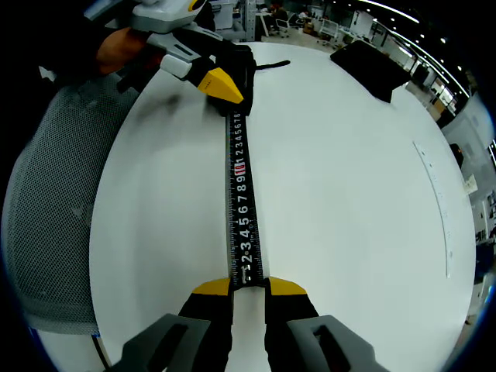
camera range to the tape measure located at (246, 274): 108 mm.
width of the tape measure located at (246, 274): 22 mm.
